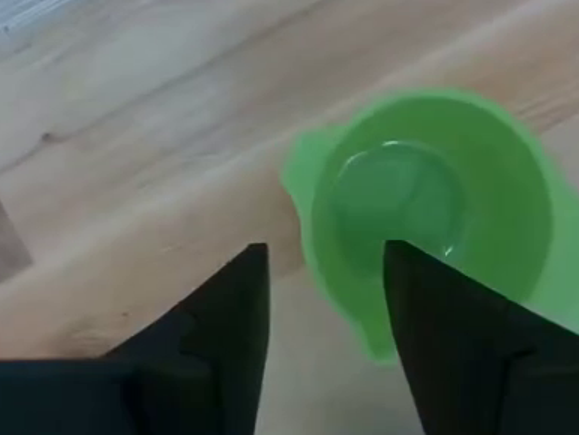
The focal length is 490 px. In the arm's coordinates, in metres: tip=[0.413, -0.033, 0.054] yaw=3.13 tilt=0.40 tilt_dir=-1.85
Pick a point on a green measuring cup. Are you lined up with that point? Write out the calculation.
Green measuring cup: pixel (432, 174)
Going straight down, the gripper lands at: (293, 240)
Gap right in the image ≈ 0.046 m
Gap up in the image ≈ 0.023 m
Image right, in the arm's axes = (cos(yaw), sin(yaw)) = (cos(3.13), sin(3.13)) = (-1.000, 0.012)
Image up, in the arm's axes = (-sin(yaw), cos(yaw)) = (-0.012, -1.000)
Move = gap right × image right + gap up × image up = 0.046 × (-1.000, 0.012) + 0.023 × (-0.012, -1.000) = (-0.046, -0.022) m
Target = tip + move = (0.413, -0.033) + (-0.046, -0.022) = (0.367, -0.055) m
Distance to move = √((-0.046)² + (-0.022)²) = 0.051 m
Lined up (within 0.02 m)? 0.051 ≥ 0.02, so no
